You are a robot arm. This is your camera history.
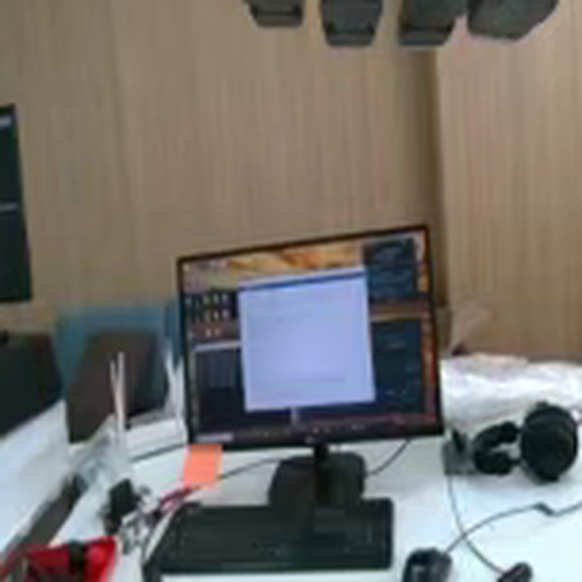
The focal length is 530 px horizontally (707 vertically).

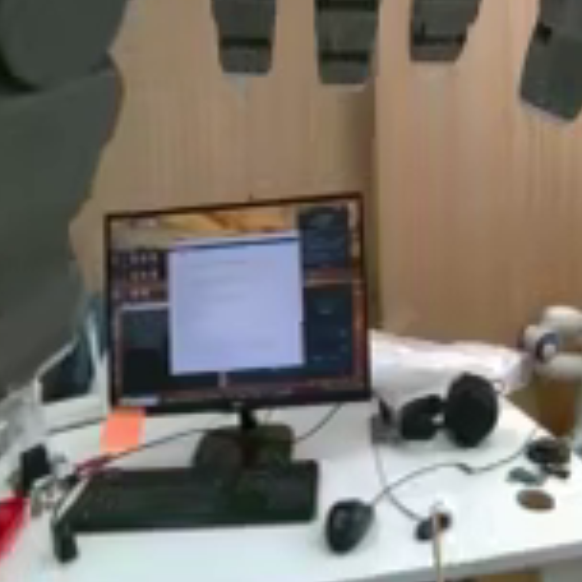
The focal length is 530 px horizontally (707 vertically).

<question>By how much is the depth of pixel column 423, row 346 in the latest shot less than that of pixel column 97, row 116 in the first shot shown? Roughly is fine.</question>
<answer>5 feet</answer>
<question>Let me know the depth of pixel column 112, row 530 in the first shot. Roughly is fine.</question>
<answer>around 4 feet</answer>
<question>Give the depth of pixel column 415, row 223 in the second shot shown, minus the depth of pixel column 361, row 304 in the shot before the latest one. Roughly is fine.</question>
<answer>5 feet</answer>
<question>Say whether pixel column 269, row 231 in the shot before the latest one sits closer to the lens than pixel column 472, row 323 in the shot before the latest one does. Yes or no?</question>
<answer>no</answer>
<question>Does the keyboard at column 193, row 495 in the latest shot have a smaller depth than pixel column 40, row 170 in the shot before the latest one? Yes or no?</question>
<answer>yes</answer>
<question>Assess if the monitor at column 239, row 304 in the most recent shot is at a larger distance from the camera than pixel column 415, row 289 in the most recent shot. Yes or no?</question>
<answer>no</answer>
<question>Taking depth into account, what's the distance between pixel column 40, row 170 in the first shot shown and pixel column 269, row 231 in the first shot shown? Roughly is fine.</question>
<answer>around 4 feet</answer>
